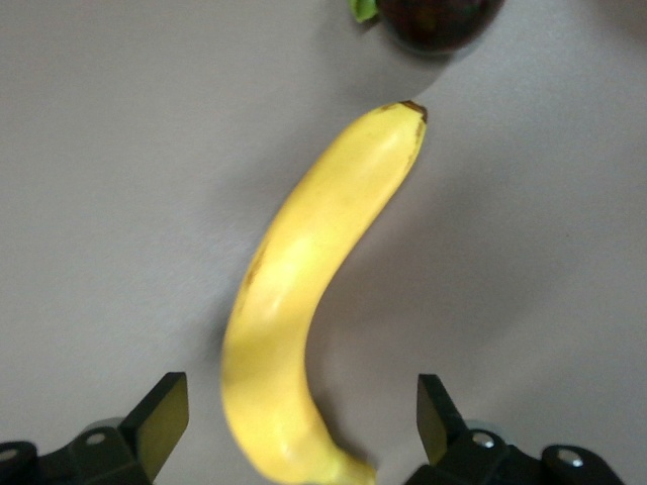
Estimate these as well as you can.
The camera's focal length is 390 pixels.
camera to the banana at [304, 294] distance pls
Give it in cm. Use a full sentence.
Relative to the camera, the banana at [304, 294] sits at a depth of 16.7 cm.
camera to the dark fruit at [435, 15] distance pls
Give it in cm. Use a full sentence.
Relative to the camera, the dark fruit at [435, 15] sits at a depth of 15.1 cm.
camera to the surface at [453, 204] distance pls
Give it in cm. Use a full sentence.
Relative to the camera, the surface at [453, 204] sits at a depth of 19.8 cm.
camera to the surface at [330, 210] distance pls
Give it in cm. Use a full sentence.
Relative to the camera, the surface at [330, 210] sits at a depth of 16.2 cm.
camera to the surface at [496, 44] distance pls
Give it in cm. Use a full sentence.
Relative to the camera, the surface at [496, 44] sits at a depth of 19.1 cm.
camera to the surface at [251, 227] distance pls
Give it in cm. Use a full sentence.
Relative to the camera, the surface at [251, 227] sits at a depth of 20.0 cm.
